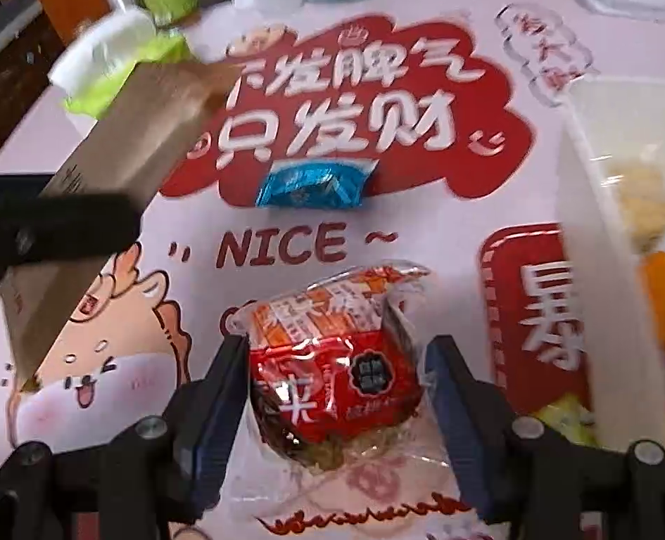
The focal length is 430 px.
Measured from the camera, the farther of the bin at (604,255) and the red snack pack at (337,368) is the bin.
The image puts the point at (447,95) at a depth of 344 millimeters.
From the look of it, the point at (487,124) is 315 millimeters from the camera.
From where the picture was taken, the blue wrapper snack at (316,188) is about 290 millimeters away.
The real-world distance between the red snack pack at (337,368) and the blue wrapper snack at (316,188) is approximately 207 millimeters.
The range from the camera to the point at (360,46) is 412 millimeters.
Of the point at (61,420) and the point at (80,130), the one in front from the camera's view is the point at (61,420).
